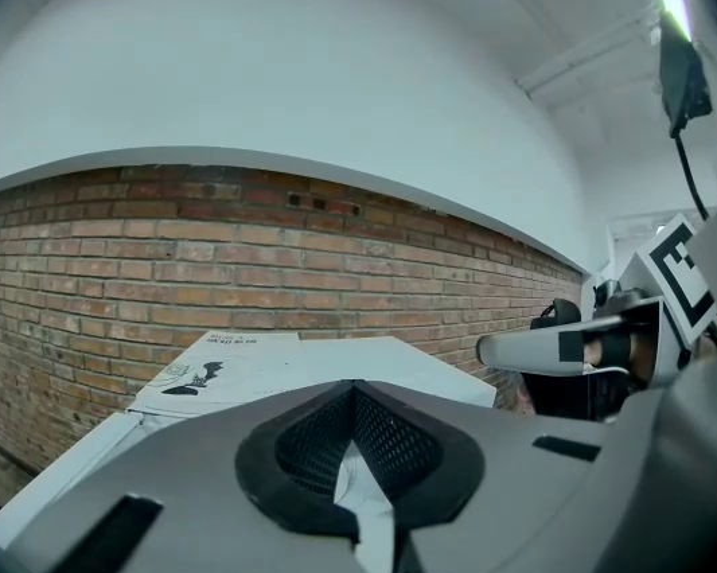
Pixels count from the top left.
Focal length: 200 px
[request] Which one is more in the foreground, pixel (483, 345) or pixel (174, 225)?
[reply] Pixel (483, 345) is in front.
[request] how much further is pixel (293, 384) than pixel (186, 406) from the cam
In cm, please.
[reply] Around 7.9 cm deeper.
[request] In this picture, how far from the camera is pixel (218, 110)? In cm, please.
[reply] Somewhere near 33.5 cm.
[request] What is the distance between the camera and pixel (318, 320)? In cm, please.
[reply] It's about 59.8 cm away.
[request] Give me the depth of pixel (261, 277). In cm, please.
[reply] 53.1 cm or so.
